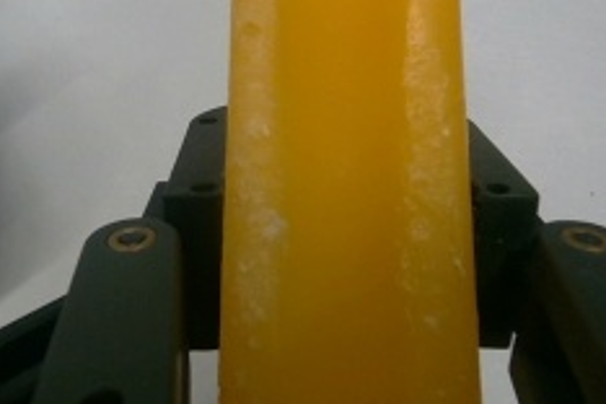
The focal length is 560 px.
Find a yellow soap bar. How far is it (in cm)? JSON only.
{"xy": [348, 309], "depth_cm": 7.0}
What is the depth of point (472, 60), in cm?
22.0
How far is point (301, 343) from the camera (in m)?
0.07
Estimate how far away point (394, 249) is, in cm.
7.1
